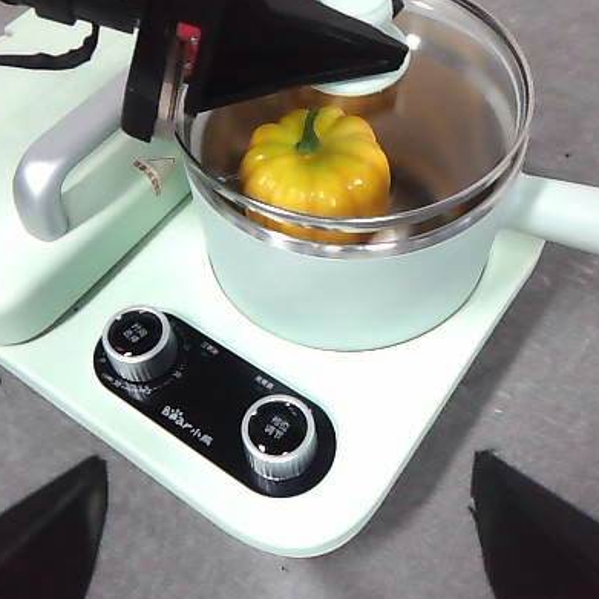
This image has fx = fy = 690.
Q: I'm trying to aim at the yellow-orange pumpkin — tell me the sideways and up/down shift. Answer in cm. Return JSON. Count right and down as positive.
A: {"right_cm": 1.5, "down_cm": -1.7}
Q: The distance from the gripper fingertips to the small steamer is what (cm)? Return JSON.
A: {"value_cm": 18.5}
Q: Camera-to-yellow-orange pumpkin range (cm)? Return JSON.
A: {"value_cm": 34.6}
